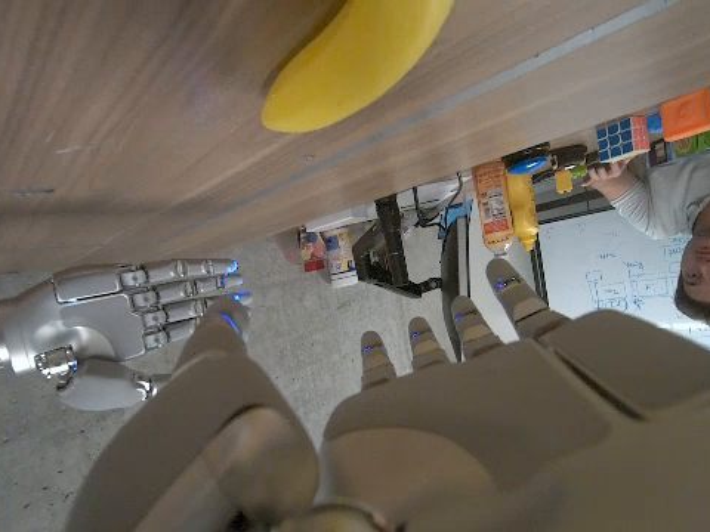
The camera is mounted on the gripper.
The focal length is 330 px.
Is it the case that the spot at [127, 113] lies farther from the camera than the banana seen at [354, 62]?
yes
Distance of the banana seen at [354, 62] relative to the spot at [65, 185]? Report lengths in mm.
284 millimetres
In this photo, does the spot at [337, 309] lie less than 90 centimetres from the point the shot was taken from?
no
